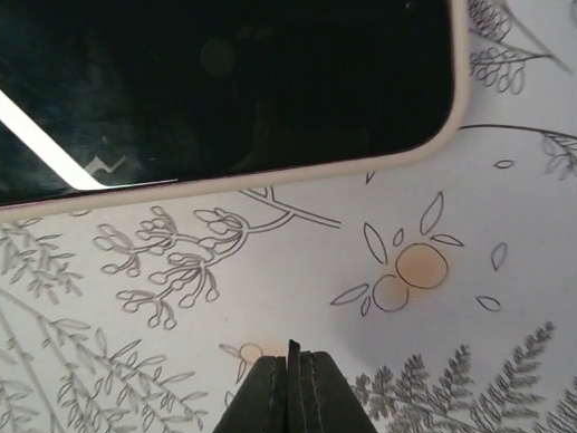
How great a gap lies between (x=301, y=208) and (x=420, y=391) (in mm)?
58

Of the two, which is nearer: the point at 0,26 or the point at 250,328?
the point at 0,26

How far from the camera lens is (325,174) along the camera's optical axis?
105 mm

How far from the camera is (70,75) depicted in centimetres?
9.9

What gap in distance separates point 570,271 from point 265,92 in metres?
0.083

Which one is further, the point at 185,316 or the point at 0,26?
the point at 185,316

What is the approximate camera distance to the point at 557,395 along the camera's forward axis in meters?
0.124

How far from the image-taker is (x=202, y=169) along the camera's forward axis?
4.10 inches

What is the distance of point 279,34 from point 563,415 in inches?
4.69

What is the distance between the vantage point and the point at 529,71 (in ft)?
0.333

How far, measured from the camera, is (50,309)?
0.399 feet

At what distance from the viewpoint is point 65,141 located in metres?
0.103

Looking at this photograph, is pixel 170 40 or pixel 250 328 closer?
pixel 170 40

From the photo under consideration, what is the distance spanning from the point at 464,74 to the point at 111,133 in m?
0.076

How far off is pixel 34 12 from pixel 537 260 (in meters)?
0.123

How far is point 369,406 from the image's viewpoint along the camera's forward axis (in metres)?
0.126

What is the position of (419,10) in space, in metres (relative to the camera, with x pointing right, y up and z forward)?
(0.026, 0.041, 0.094)

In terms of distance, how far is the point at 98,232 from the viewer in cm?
11.5

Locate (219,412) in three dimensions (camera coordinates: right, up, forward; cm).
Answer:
(-1.9, -5.2, 12.9)

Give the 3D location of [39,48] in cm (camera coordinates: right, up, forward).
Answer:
(-5.1, 3.5, 9.8)

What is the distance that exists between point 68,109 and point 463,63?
8.4cm
